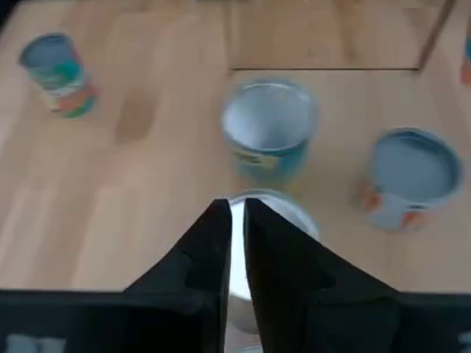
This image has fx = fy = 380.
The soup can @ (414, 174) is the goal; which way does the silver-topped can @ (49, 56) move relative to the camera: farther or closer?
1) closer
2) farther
1) closer
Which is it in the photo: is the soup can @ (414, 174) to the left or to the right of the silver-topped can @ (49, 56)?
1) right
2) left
1) right
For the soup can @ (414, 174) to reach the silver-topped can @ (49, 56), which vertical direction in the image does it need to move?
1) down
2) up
2) up
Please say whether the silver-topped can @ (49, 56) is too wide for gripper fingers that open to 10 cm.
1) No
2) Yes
1) No
